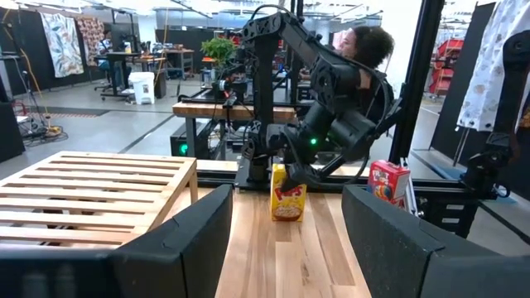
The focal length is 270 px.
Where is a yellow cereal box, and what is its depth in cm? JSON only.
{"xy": [287, 201], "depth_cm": 58.1}
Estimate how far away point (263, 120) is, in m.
0.665
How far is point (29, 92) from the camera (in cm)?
362.0
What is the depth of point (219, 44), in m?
1.941
